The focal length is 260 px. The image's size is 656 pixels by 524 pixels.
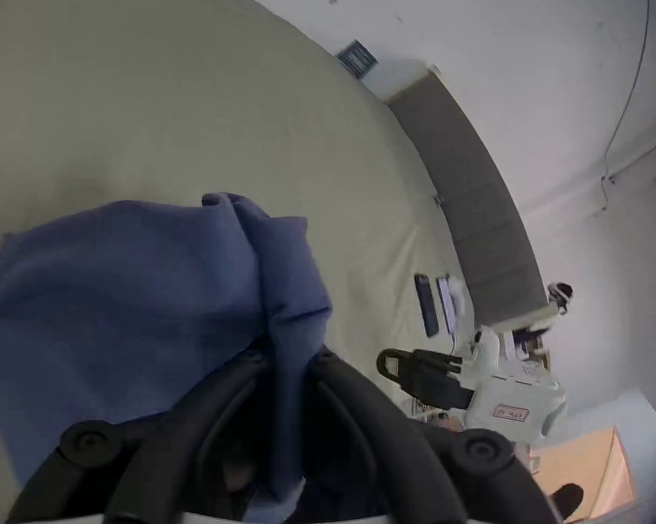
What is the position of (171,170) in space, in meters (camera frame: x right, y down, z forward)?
(-0.143, -0.083, 0.204)

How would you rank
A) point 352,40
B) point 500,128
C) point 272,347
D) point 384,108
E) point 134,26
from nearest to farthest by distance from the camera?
point 272,347
point 134,26
point 352,40
point 384,108
point 500,128

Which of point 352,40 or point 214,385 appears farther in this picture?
point 352,40

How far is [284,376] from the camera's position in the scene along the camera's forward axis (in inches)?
3.62

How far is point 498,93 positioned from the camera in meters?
1.25

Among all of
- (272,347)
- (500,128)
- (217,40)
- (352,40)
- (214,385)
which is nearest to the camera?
(214,385)

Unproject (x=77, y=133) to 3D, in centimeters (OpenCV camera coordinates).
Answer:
(-20.5, -10.2, 13.0)

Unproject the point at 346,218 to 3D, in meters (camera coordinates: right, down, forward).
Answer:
(0.031, -0.070, 0.423)

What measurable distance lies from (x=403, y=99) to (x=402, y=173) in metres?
0.60

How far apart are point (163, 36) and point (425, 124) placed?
3.480 ft

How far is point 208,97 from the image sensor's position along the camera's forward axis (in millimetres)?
262

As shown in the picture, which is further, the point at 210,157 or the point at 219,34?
the point at 219,34

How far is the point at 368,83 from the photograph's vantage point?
1.09 m

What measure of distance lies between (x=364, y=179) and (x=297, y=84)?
0.814 ft

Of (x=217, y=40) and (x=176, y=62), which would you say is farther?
(x=217, y=40)

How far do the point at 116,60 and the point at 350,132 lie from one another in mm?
511

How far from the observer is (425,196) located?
2.775ft

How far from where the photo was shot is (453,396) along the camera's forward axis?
0.782 feet

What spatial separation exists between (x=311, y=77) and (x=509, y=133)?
2.03m

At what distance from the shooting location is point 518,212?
807 mm

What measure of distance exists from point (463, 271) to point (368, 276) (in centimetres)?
62.6

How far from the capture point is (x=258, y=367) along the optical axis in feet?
0.28

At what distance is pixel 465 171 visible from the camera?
0.90 meters
